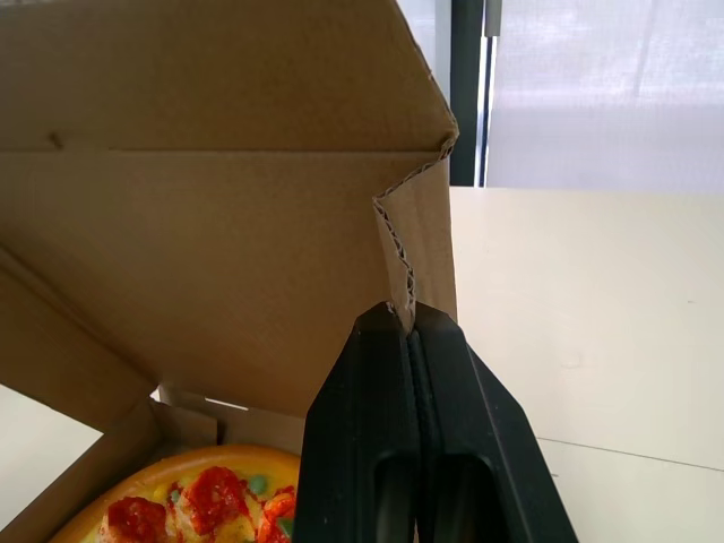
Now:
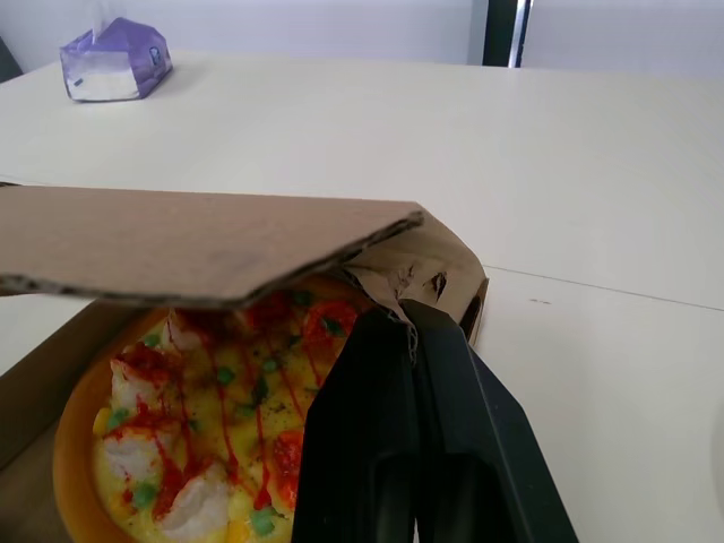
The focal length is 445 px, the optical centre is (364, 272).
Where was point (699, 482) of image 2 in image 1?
out of view
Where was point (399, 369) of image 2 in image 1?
on the gripper
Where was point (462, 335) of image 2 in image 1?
on the gripper
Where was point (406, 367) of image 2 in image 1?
on the gripper
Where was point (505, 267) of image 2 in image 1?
hidden
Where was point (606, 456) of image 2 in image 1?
out of view
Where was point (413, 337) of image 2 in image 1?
on the gripper
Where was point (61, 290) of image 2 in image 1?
on the gripper
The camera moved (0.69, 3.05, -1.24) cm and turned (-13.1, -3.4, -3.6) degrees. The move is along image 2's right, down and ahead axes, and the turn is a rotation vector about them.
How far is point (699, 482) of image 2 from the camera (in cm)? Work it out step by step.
Match in image 1: out of view, so can't triangulate
Depth by eye ~ 18.4 cm
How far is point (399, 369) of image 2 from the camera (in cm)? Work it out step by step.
Match in image 1: it moves with the camera, so can't triangulate
Depth by eye ~ 6.8 cm
